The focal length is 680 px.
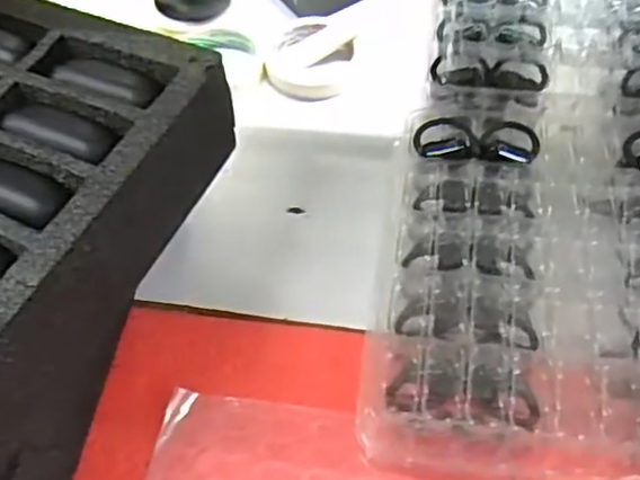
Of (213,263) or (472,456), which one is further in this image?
(213,263)

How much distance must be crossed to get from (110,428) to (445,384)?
22.2cm

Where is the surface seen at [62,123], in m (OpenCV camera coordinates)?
(-0.159, -0.072, 0.419)

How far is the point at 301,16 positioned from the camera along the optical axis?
69.3 cm

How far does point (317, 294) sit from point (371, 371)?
108mm

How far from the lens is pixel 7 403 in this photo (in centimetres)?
34.7

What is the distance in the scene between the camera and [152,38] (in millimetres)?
443

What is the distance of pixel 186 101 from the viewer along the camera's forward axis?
41.4cm

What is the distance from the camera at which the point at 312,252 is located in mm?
532

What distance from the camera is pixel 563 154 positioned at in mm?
491

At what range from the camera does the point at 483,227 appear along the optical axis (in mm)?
469

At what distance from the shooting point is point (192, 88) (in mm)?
419

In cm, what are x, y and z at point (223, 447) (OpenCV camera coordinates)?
(-6.3, 13.6, 44.3)

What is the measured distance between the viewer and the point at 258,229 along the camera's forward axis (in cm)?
55.7

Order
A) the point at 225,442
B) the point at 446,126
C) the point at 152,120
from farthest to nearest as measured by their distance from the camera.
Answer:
the point at 446,126, the point at 225,442, the point at 152,120

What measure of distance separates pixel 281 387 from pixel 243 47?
0.358 meters

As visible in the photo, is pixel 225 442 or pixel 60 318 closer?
pixel 60 318

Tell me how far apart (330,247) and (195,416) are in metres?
0.162

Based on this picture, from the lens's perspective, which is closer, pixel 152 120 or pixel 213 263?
pixel 152 120

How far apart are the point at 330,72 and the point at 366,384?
13.82 inches

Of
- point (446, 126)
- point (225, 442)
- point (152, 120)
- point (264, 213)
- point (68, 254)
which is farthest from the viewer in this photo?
point (264, 213)

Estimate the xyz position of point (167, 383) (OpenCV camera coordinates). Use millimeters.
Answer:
(-106, 99, 471)

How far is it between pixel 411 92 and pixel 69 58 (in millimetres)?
307
